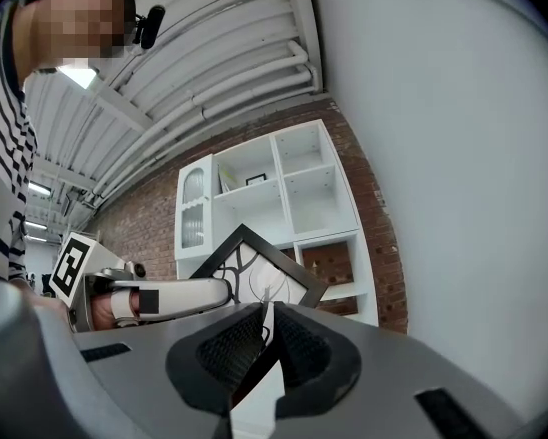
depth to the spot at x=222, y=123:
1.36 metres
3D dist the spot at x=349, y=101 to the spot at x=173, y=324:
1.41 metres
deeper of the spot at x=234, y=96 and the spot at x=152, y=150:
the spot at x=152, y=150
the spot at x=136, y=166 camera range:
1.52 metres
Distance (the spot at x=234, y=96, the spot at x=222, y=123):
0.33 metres
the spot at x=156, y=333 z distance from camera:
0.05 metres
